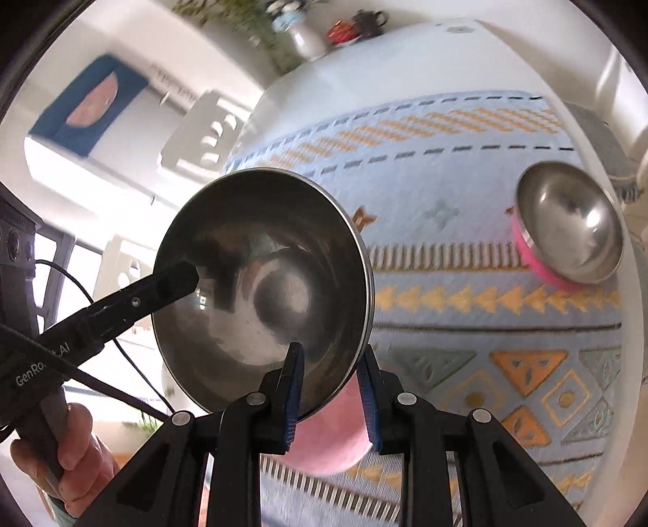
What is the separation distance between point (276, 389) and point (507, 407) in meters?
0.216

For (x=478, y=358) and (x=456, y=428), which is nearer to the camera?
(x=456, y=428)

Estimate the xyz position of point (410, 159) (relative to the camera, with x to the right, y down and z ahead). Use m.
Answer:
(0.113, -0.174, 0.294)

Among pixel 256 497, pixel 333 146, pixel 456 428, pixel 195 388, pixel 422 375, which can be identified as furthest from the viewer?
pixel 333 146

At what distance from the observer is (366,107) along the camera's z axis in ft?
1.218

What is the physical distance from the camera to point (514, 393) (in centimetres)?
16.8

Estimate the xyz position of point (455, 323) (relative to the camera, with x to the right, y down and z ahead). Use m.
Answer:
(0.124, 0.035, 0.218)

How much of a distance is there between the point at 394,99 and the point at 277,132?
279 mm

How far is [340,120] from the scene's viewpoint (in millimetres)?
391

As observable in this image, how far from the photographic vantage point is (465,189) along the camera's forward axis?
0.246 metres

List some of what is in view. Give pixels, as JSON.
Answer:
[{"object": "pink-sided steel bowl", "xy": [569, 229]}]

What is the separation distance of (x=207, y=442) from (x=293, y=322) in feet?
0.334

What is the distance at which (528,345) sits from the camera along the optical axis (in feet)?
0.569

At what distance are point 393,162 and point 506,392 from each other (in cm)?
31.0

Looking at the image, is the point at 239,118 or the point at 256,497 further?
the point at 239,118

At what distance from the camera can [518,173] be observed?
212 millimetres

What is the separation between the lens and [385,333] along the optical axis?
0.252m

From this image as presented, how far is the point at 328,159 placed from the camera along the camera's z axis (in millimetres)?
371
